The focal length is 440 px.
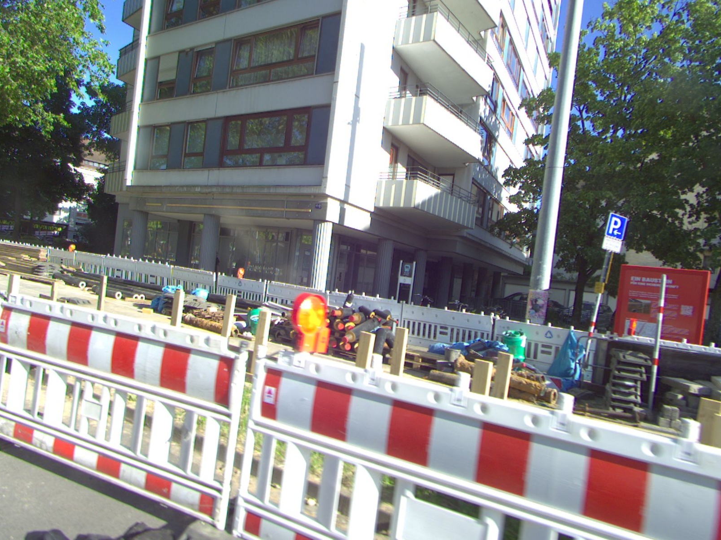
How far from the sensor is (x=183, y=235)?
20.7 m

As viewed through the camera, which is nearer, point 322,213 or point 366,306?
point 366,306

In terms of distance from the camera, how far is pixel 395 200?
15571mm

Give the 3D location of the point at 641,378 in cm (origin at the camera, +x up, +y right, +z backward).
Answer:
(-159, 428, -696)

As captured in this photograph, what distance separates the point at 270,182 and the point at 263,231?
690 cm

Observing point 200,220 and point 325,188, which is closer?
point 325,188

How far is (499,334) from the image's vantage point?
31.8 feet

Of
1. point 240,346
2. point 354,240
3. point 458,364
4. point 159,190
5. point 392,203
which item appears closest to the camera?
point 458,364

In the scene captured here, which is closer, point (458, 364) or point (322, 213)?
point (458, 364)

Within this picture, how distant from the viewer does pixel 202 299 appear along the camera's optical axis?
470 inches

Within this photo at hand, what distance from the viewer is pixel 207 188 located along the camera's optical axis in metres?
15.9

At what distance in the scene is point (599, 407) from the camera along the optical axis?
7.34 m

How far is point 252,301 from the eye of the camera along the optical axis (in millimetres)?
12475

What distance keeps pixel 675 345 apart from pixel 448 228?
1186 centimetres

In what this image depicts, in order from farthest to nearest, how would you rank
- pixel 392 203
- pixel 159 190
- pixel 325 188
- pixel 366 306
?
pixel 159 190, pixel 392 203, pixel 325 188, pixel 366 306

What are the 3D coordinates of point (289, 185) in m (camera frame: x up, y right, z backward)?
(2.62, -2.29, -14.27)

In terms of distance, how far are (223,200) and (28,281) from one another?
7676 millimetres

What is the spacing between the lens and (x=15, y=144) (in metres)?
30.6

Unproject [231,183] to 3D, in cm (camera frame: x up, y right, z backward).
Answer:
(294, -456, -1557)

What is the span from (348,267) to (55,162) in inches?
1005

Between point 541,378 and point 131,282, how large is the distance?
1372 centimetres

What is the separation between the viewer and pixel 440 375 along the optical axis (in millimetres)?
7855

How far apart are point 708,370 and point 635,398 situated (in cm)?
146
